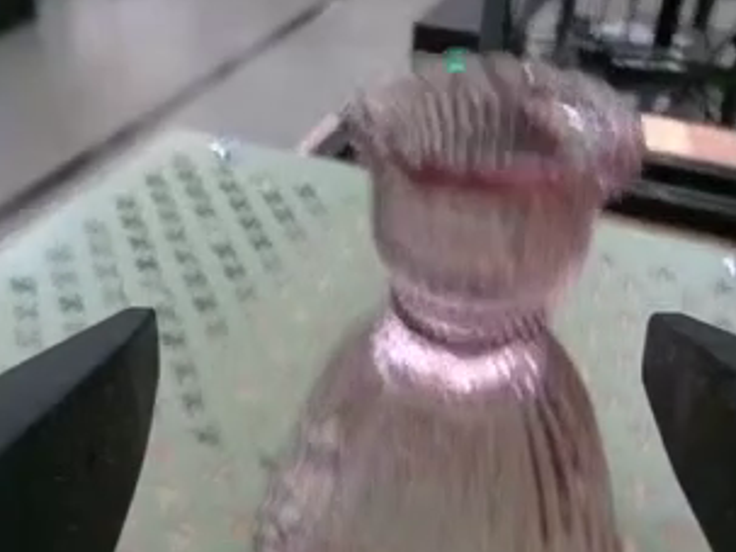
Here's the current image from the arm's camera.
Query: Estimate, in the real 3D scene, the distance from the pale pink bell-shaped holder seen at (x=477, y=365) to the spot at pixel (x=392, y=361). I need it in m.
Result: Around 0.013 metres.
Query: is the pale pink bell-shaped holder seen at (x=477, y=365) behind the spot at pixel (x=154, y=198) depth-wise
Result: No.
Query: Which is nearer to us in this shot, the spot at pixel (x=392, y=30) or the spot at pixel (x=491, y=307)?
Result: The spot at pixel (x=491, y=307).
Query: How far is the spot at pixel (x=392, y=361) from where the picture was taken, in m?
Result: Around 0.124 metres.
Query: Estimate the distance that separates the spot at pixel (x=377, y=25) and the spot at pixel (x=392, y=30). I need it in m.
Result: Around 0.071 metres.
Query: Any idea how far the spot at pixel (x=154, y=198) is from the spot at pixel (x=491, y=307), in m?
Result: Around 0.164 metres.
